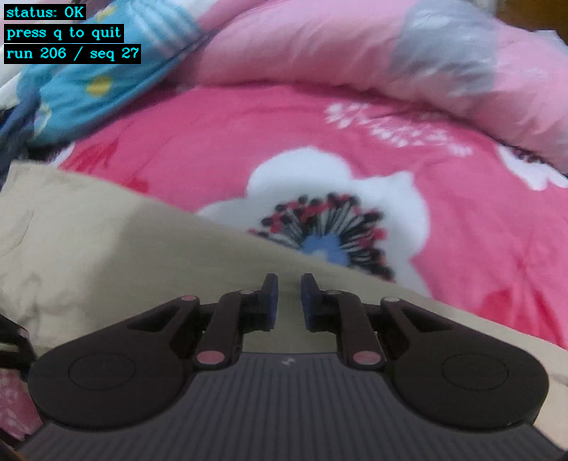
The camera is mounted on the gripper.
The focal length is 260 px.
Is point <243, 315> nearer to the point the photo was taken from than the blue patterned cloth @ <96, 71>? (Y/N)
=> Y
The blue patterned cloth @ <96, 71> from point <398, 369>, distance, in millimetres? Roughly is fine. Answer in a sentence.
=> The vector from the blue patterned cloth @ <96, 71> to point <398, 369> has a length of 559 mm.
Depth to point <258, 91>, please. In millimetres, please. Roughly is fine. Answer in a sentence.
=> The picture puts point <258, 91> at a depth of 365 mm.
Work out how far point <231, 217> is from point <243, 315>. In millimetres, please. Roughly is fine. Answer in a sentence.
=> Measured in 3D, the distance from point <231, 217> to point <243, 315> is 133 mm.
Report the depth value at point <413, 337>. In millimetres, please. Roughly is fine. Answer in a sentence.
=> Looking through the camera, point <413, 337> is about 63 mm away.
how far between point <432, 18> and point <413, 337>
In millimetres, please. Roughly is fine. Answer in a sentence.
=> The distance separating point <432, 18> and point <413, 337> is roughly 357 mm.
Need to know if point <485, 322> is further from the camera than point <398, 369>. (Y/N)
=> Y
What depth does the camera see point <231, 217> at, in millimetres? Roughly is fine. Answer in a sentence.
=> The z-distance from the camera to point <231, 217> is 211 mm.
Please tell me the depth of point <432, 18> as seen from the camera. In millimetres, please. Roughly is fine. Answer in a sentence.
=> Point <432, 18> appears at a camera distance of 218 mm.
